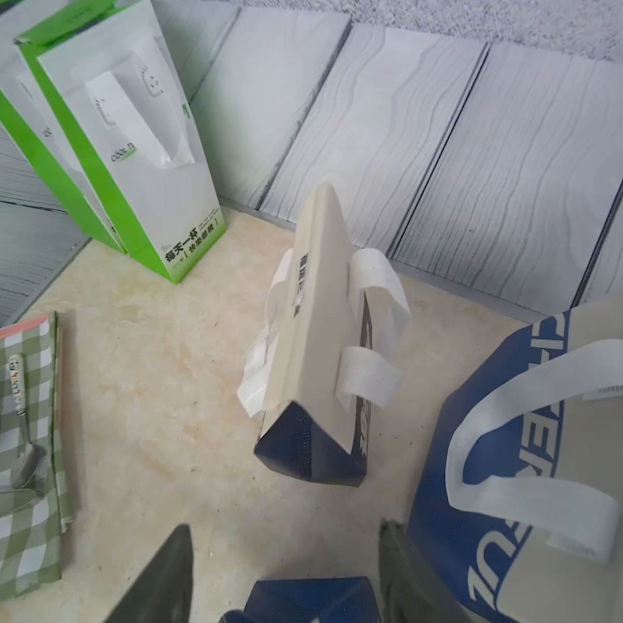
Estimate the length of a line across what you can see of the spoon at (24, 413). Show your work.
Actual span ≈ 13.1 cm
Edges: (24, 373), (26, 483)
Span in the image = √((26 - 24)² + (483 - 373)²) = 110 px
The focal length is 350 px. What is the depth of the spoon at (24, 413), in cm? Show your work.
Depth = focal length × actual span / span in the image = 350 × 13.1 / 110 = 41.7 cm
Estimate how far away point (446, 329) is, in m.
0.43
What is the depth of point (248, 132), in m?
0.45
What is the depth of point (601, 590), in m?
0.15
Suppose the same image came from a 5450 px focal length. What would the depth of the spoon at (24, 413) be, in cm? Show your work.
Depth = focal length × actual span / span in the image = 5450 × 13.1 / 110 = 649.0 cm
